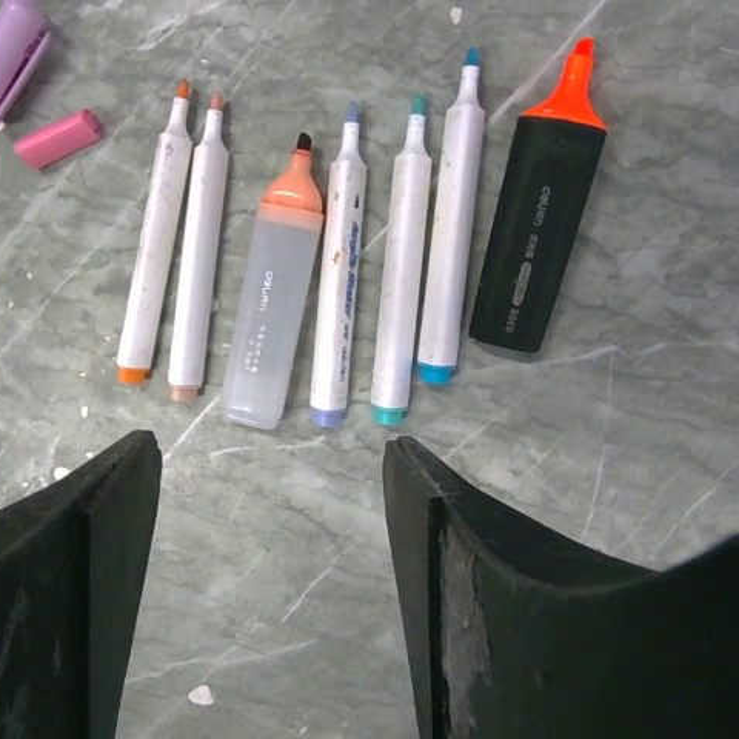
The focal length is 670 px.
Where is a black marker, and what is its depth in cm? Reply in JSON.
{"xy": [538, 217], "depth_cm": 21.2}
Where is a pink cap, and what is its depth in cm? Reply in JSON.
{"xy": [56, 137], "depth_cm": 24.6}
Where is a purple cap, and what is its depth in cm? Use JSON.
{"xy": [5, 50], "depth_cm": 23.5}
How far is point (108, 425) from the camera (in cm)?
26.6
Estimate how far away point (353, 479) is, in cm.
24.9
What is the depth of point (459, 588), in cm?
8.0
